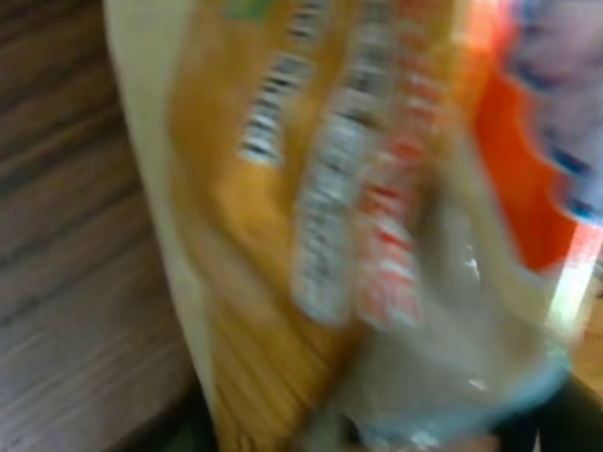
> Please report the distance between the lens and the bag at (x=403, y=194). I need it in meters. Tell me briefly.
The distance from the camera to the bag at (x=403, y=194) is 0.056 meters.
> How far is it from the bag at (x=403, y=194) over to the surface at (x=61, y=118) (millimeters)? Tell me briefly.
Straight-line distance, the bag at (x=403, y=194) to the surface at (x=61, y=118): 57 millimeters.
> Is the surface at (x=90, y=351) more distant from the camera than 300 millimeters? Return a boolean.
False
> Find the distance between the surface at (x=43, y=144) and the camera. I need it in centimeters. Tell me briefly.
The camera is separated from the surface at (x=43, y=144) by 8.7 centimeters.
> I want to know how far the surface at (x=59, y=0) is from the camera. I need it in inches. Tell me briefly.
The surface at (x=59, y=0) appears at a camera distance of 3.1 inches.
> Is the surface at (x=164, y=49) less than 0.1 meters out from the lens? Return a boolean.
True
